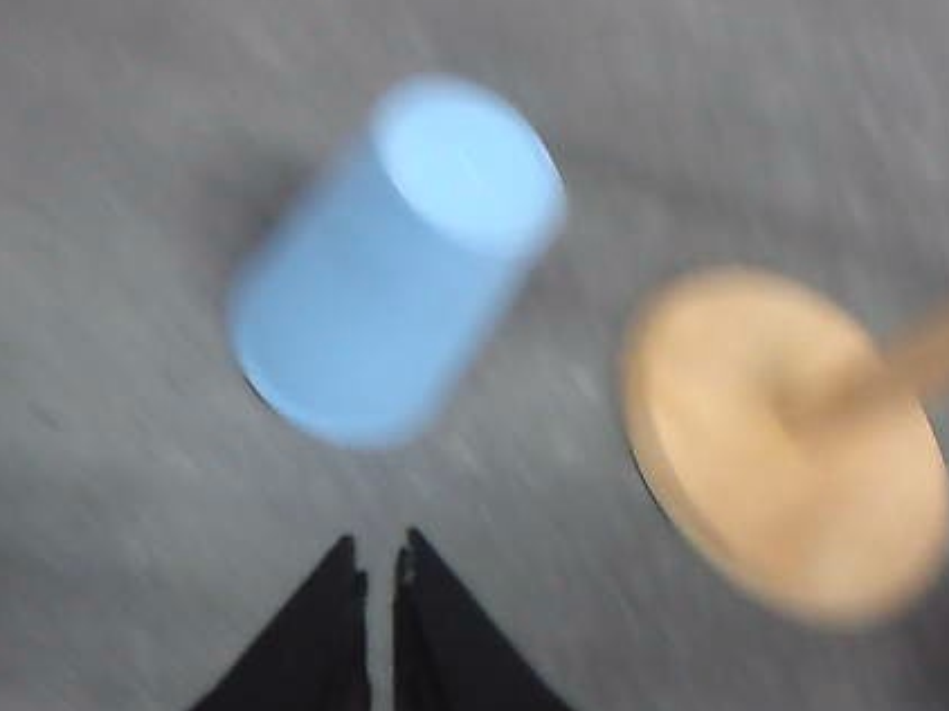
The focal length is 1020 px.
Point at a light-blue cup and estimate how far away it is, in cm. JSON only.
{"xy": [387, 273], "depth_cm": 30.0}
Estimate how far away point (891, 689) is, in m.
0.39
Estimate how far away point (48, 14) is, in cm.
40.9
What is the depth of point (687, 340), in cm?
43.0
